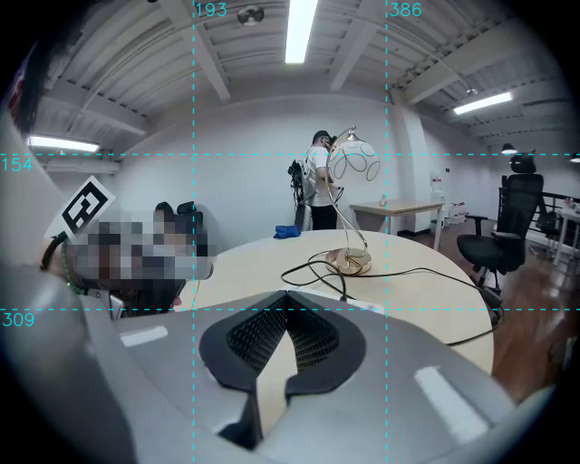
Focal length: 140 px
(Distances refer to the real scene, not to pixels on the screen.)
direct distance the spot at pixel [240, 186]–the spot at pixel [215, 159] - 0.58 m
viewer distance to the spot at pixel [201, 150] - 1.70 m
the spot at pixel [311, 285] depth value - 0.35 m
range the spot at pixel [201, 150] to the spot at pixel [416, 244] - 2.56 m
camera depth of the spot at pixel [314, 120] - 1.73 m
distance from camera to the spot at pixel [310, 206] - 1.33 m
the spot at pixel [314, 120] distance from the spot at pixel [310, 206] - 1.45 m
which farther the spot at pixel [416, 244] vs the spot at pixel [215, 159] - The spot at pixel [215, 159]
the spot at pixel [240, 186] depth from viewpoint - 1.87 m
